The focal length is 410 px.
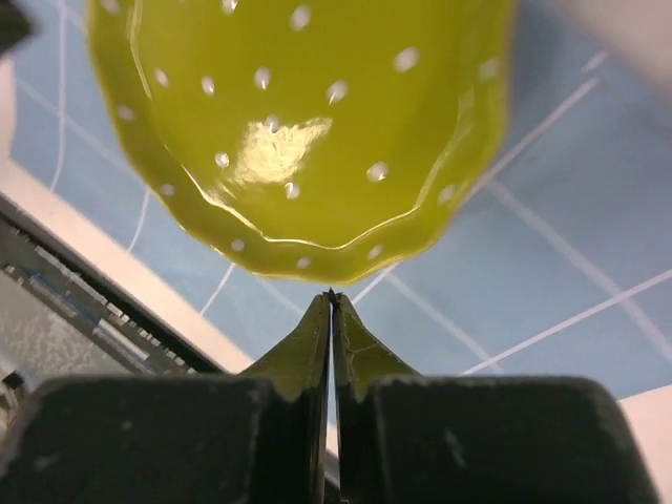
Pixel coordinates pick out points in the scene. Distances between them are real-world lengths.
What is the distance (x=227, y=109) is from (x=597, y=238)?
0.180m

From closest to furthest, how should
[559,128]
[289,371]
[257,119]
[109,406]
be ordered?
[109,406]
[289,371]
[559,128]
[257,119]

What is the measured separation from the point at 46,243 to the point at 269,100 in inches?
14.34

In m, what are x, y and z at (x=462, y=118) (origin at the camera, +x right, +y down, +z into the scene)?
(0.049, -0.053, 0.160)

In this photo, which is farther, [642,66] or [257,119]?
[257,119]

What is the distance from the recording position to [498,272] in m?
0.207

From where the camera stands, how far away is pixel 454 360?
25.5 cm

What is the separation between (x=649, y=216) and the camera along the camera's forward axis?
0.533 ft

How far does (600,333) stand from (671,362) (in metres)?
0.032

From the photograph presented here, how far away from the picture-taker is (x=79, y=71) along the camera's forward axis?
0.860 feet

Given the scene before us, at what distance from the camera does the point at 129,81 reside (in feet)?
0.637

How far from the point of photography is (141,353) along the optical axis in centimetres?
46.5

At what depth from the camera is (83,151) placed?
307 mm

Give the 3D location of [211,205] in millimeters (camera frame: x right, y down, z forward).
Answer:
(-69, -27, 226)

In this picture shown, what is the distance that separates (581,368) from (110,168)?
33.4 cm

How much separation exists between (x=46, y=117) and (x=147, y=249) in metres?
0.121

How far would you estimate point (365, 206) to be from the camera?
0.652 ft

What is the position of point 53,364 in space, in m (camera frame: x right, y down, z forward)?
(-0.449, 0.177, 0.644)

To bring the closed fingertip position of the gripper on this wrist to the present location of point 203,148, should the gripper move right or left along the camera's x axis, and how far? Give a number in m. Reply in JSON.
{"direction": "left", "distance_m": 0.067}

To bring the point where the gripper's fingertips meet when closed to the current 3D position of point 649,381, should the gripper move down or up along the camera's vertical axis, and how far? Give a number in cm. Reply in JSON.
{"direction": "down", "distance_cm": 4.7}

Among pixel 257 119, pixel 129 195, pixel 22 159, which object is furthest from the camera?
pixel 22 159

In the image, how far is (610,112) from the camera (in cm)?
14.9

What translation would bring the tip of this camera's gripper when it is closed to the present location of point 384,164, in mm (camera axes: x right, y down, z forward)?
(24, -57, 36)

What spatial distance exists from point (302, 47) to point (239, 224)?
3.84 inches

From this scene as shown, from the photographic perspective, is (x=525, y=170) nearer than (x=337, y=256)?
Yes

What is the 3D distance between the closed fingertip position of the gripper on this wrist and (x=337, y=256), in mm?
64

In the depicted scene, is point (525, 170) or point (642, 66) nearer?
point (642, 66)
